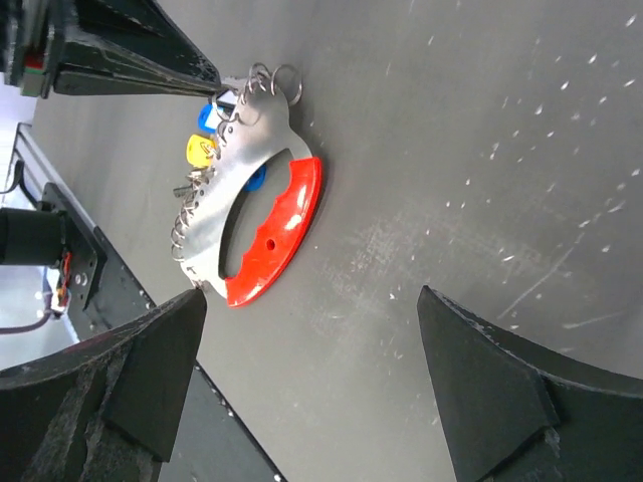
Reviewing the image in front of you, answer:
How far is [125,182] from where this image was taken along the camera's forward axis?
1.266 ft

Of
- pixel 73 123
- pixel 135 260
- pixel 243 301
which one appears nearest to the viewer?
pixel 243 301

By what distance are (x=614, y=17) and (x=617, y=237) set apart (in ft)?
0.265

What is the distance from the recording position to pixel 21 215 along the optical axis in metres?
0.412

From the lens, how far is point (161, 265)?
0.335m

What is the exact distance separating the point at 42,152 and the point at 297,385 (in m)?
0.546

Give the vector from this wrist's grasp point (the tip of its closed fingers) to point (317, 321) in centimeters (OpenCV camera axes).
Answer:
(0.2, 2.4, 7.5)

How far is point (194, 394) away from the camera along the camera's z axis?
11.55 inches

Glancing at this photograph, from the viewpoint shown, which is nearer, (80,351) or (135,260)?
(80,351)

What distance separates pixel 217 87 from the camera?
0.731ft

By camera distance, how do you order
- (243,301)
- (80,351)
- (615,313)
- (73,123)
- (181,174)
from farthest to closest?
1. (73,123)
2. (181,174)
3. (243,301)
4. (615,313)
5. (80,351)

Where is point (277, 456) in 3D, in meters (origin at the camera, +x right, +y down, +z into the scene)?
(-0.027, 0.130, 0.239)

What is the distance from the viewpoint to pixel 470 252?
0.172m

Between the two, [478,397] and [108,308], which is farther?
[108,308]

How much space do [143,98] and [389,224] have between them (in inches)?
11.61

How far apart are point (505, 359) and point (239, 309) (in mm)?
208

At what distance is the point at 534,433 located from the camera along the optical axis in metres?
0.071

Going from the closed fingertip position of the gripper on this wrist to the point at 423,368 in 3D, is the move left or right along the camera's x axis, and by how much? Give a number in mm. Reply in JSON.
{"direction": "right", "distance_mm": 51}

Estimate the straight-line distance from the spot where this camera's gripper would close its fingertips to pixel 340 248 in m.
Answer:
0.071

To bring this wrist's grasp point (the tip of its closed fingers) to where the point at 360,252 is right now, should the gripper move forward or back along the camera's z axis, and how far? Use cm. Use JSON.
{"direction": "forward", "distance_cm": 5.9}

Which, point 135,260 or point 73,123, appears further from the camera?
point 73,123

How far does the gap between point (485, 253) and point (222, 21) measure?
10.18 inches

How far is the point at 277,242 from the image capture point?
0.235 meters

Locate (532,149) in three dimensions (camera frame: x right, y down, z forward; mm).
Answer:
(85, -38, 158)

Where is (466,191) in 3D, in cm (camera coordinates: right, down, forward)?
(6.4, -2.3, 17.4)

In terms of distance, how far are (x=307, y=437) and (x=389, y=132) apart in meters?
0.175

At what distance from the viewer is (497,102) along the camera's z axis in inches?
6.58
